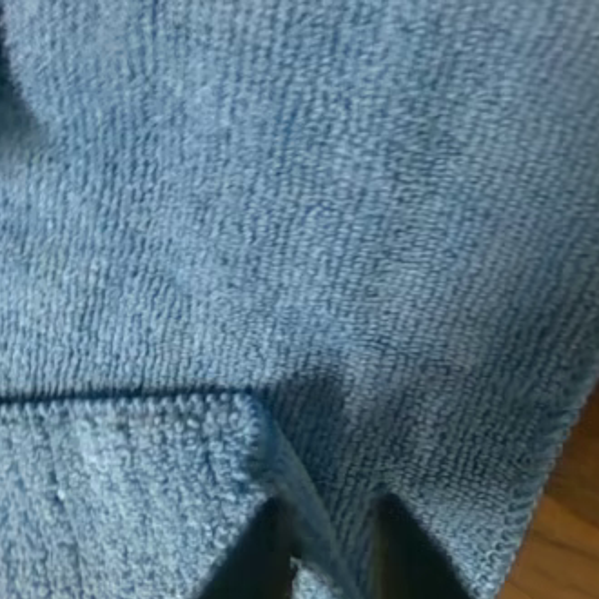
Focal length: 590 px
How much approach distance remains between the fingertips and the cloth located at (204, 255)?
26 millimetres
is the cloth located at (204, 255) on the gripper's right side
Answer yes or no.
no
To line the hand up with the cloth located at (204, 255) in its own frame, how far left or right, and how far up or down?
left: 21 millimetres, up: 40 millimetres
